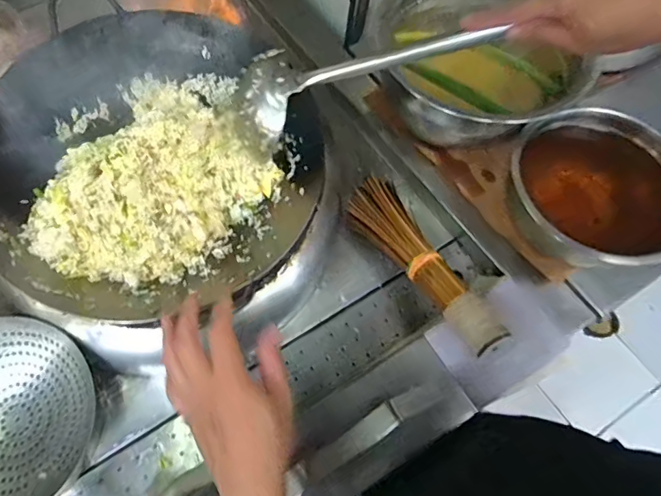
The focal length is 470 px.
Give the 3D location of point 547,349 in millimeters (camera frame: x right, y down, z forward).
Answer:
(278, 131, 681)

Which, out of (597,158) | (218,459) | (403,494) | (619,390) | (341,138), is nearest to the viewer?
(218,459)

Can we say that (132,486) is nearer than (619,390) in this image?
Yes

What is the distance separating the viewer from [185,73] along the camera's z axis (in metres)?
0.684

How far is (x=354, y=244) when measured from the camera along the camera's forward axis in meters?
0.729

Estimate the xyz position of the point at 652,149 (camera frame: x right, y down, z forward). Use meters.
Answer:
(0.406, -0.129, 0.670)

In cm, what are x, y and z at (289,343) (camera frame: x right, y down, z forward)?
(-6.2, 13.4, 67.1)

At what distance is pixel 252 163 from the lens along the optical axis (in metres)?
0.639

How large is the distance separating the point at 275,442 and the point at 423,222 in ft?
1.639

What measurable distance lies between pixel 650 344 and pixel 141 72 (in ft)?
5.421

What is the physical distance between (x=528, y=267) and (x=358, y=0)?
0.544m

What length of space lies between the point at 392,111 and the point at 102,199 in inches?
18.70

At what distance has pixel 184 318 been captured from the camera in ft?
1.342

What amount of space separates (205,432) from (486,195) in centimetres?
53.1

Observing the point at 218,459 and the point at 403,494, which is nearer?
the point at 218,459

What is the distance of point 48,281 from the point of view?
1.673 ft

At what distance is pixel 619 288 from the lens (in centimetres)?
68.5

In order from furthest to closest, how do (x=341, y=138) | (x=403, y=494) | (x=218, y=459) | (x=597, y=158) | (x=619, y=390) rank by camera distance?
(x=619, y=390)
(x=341, y=138)
(x=597, y=158)
(x=403, y=494)
(x=218, y=459)

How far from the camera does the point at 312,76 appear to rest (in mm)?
544

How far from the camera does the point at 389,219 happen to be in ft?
2.272

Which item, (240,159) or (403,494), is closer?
(403,494)

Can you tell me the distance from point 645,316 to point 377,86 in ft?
4.380

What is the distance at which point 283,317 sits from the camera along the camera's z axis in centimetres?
69.8
